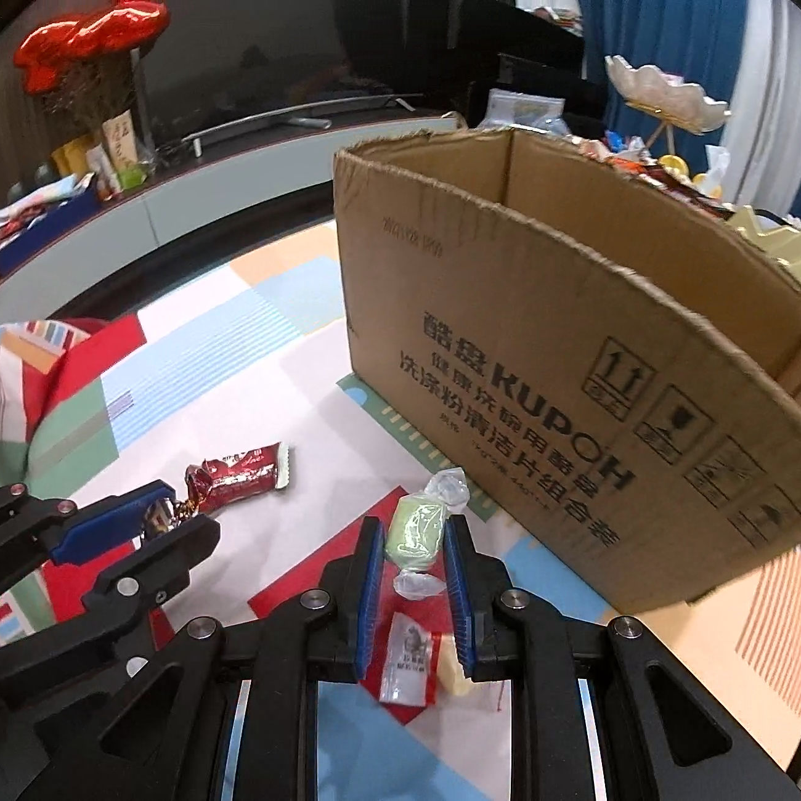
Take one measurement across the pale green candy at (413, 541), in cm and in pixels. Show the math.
Actual size ~ 2.6 cm
Endpoints: (407, 570), (423, 495)
Apparent size = sqrt((423 - 407)**2 + (570 - 495)**2) = 77 px
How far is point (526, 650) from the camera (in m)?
0.062
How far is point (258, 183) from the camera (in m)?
0.971
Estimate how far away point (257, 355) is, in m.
0.268
